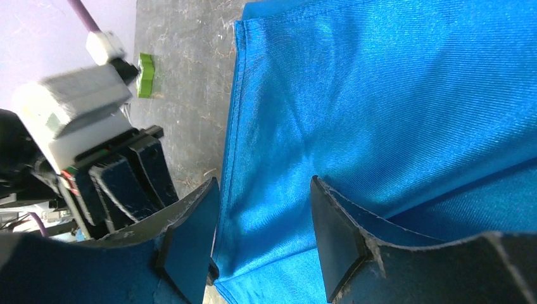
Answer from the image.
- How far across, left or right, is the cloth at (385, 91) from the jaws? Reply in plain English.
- I need to move sideways to line up with the cloth at (385, 91), and the move is 5.3 centimeters to the right.
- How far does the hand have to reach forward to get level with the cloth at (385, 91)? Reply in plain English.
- The forward offset of the cloth at (385, 91) from the gripper's fingertips along the gripper's pointing direction is 1.4 centimeters.
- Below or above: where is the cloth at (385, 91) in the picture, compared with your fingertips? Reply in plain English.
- In the picture, the cloth at (385, 91) is above the fingertips.
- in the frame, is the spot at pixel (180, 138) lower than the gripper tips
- No.
